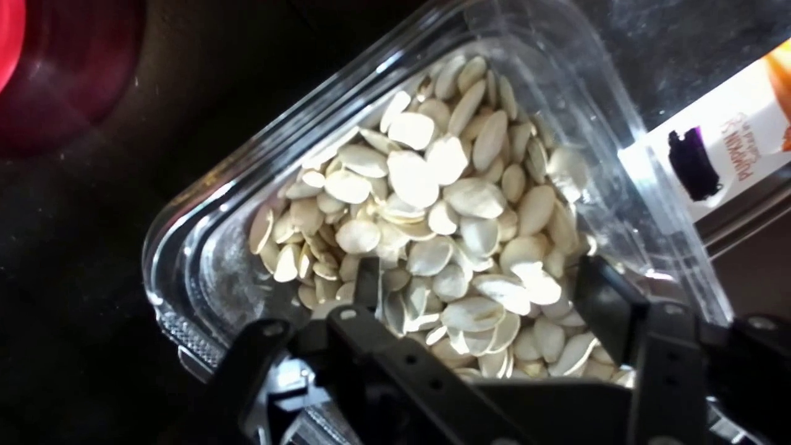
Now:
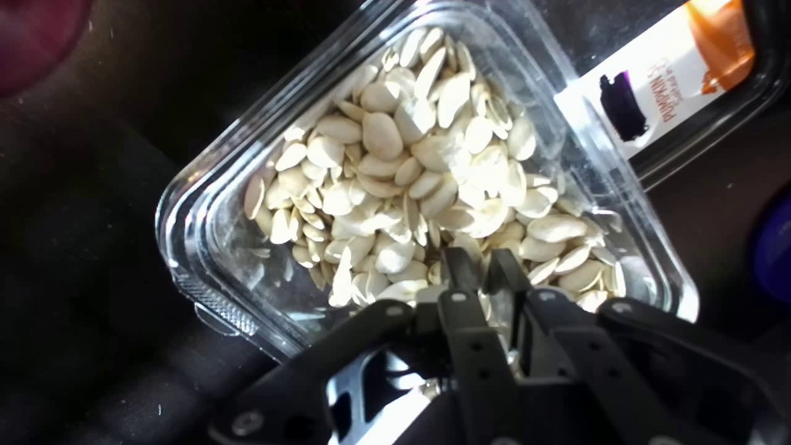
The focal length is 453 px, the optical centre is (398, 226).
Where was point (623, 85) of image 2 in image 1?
[694, 142]
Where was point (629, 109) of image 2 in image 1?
[700, 166]
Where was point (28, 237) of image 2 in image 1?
[60, 293]
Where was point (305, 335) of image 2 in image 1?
hidden
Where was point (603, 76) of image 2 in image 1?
[672, 132]
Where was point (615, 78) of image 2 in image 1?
[685, 134]
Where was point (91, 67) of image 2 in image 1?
[134, 123]
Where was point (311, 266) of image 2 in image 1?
hidden
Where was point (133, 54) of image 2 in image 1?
[177, 110]
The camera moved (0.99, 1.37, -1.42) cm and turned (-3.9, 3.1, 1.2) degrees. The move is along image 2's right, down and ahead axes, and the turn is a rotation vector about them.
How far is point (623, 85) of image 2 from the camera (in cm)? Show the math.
In image 1: (694, 142)
Lens distortion: small
Without the rotation = (694, 142) rotated by (3.9, -3.1, -1.2) degrees = (662, 107)
Parallax in x = 662 - 623 = 39 px
Pixels from centre = 662 - 398 = 264 px
Depth = (focal length * move right - pixels from centre * move ahead) / parallax = (453 * 0.99 - 264 * (-1.42)) / 39 = (448.47 - (-374.88)) / 39 = 823.35 / 39 = 21.1 cm
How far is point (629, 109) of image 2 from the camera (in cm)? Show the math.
In image 1: (700, 166)
Lens distortion: small
Without the rotation = (700, 166) rotated by (3.9, -3.1, -1.2) degrees = (667, 131)
Parallax in x = 667 - 629 = 38 px
Pixels from centre = 667 - 398 = 269 px
Depth = (focal length * move right - pixels from centre * move ahead) / parallax = (453 * 0.99 - 269 * (-1.42)) / 38 = (448.47 - (-381.98)) / 38 = 830.45 / 38 = 21.9 cm
